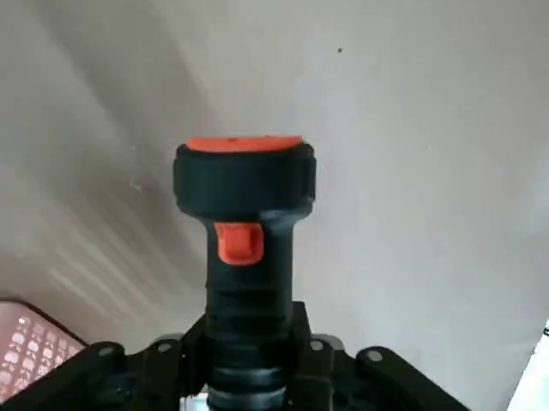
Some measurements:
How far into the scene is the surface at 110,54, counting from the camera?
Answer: Its depth is about 24.4 cm.
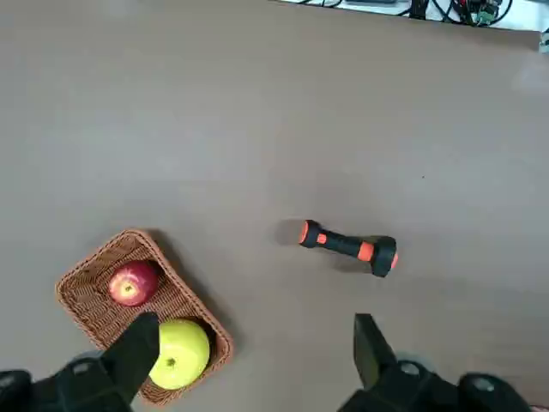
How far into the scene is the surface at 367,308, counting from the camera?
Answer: Its depth is about 65.4 cm.
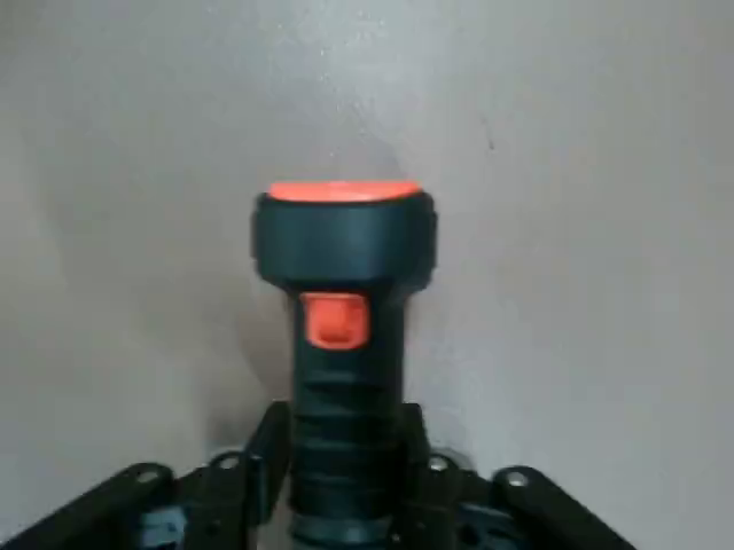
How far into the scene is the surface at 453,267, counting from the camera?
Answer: Its depth is about 18.0 cm.
